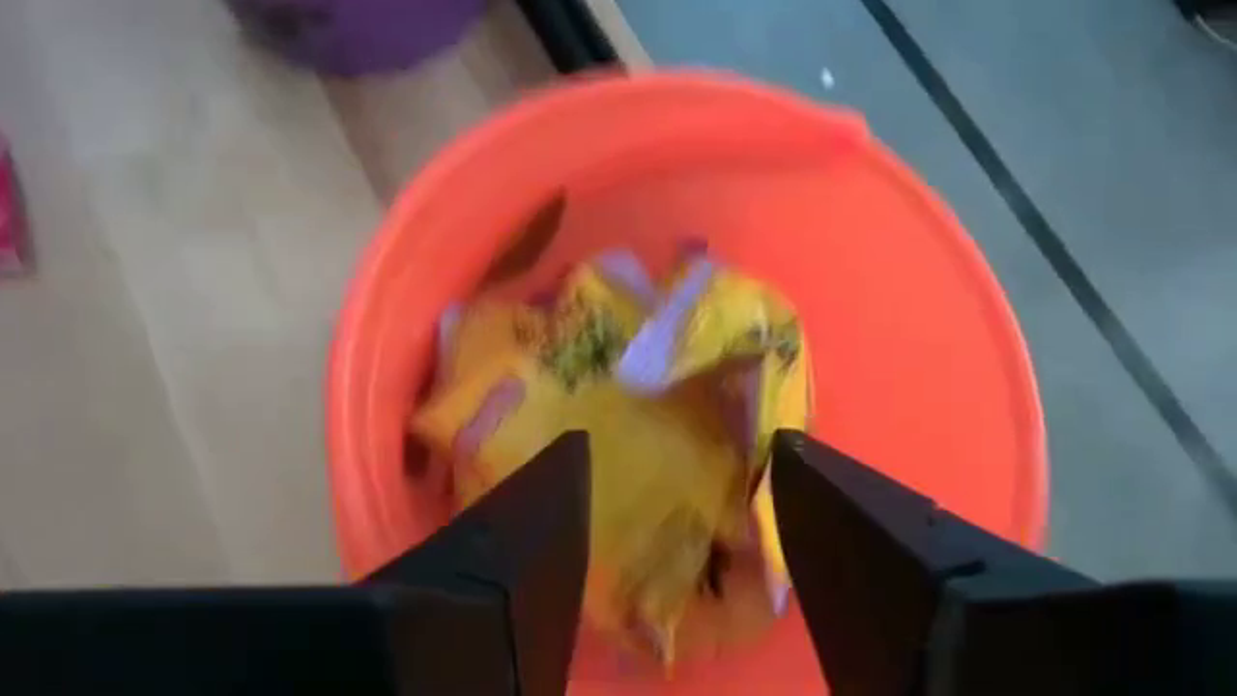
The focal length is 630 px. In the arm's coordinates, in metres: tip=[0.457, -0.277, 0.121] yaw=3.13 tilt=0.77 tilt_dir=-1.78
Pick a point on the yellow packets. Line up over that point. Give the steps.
Yellow packets: pixel (638, 416)
Where the gripper would land: (659, 480)
Gap right in the image ≈ -0.005 m
Gap up in the image ≈ 0.013 m
Image right, in the arm's axes = (cos(yaw), sin(yaw)) = (cos(3.13), sin(3.13)) = (-1.000, 0.012)
Image up, in the arm's axes = (-sin(yaw), cos(yaw)) = (-0.012, -1.000)
Move = gap right · image right + gap up · image up = -0.005 · (-1.000, 0.012) + 0.013 · (-0.012, -1.000) = (0.005, -0.013) m
New position = tip + move = (0.457, -0.277) + (0.005, -0.013) = (0.462, -0.290) m
Distance to move = √(0.005² + (-0.013)²) = 0.014 m
Lined up already (within 0.02 m)? 0.014 < 0.02, so yes
